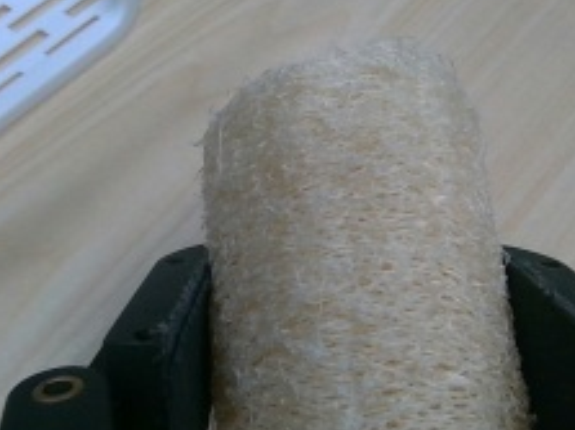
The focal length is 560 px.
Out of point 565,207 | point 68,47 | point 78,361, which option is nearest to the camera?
point 78,361

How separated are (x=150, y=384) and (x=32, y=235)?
10.6 centimetres

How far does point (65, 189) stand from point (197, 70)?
0.185 feet

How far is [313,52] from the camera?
0.19 metres

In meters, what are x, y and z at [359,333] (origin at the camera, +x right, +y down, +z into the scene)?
(0.008, 0.013, 0.062)

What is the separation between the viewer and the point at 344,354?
6.1cm

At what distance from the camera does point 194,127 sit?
0.17m

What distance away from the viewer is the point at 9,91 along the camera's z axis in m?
0.17

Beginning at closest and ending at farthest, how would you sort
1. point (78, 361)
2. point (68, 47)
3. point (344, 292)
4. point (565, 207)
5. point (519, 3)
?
1. point (344, 292)
2. point (78, 361)
3. point (565, 207)
4. point (68, 47)
5. point (519, 3)

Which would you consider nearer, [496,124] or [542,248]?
[542,248]

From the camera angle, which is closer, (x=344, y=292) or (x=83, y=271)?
(x=344, y=292)

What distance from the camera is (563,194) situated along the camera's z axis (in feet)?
0.54

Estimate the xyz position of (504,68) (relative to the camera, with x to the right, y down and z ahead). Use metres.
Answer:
(0.072, -0.049, 0.187)

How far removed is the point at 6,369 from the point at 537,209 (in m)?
0.15

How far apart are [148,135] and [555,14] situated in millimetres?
148

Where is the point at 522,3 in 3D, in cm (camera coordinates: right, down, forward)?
(8.4, -7.6, 20.2)

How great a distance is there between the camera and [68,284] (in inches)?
5.81

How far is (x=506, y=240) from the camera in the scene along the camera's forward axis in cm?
15.6

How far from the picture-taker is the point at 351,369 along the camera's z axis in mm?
60

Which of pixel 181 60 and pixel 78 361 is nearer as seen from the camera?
pixel 78 361

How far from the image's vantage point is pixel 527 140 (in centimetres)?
17.3

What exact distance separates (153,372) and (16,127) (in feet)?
0.44

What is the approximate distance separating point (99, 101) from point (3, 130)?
29mm
